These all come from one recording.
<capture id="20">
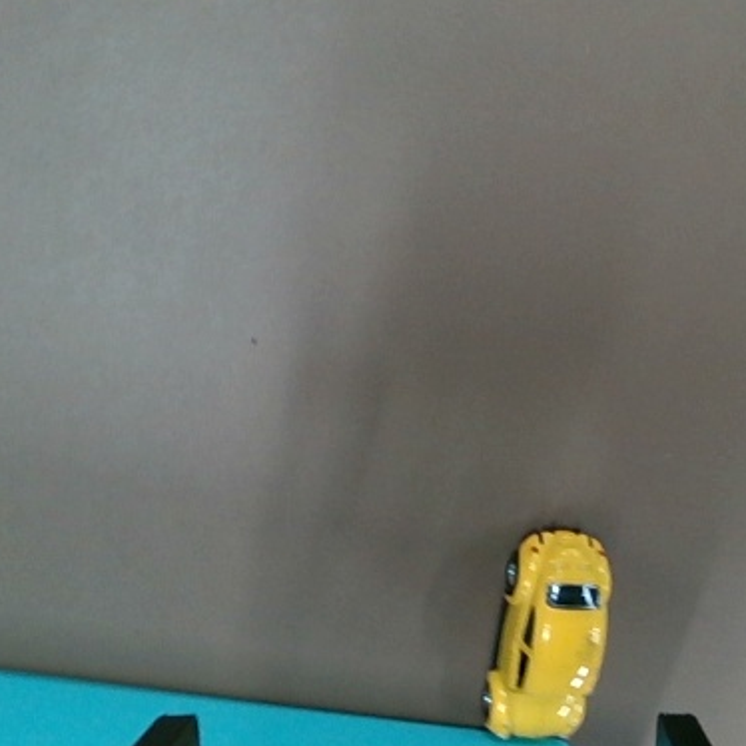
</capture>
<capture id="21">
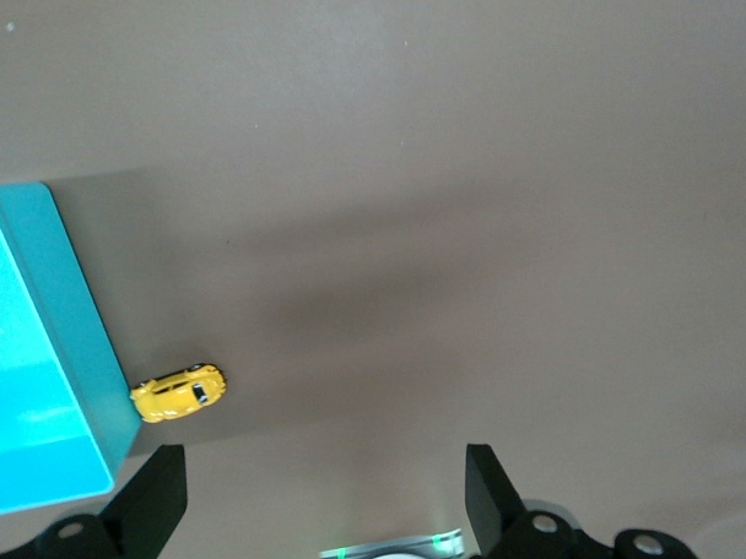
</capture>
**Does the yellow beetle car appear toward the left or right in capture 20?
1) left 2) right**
2

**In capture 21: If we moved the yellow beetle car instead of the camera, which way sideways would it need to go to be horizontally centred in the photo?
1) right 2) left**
1

